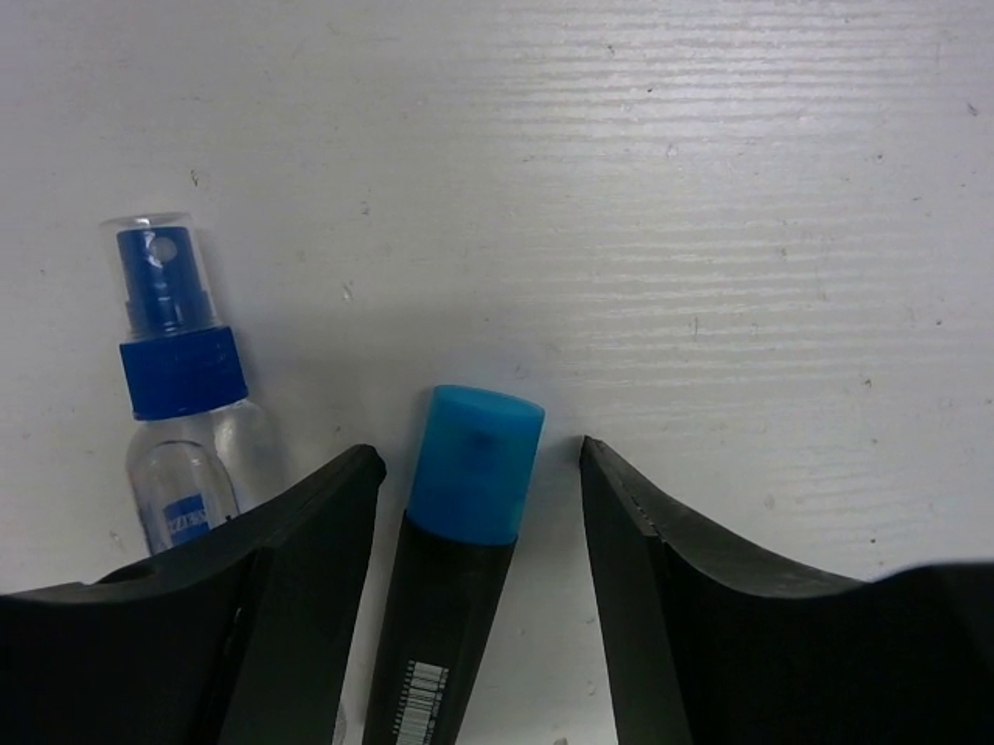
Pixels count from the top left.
Q1. In this image, is the blue cap at (482, 433) less than 7.9 millimeters from the tips of the fingers? True or false?
A1. False.

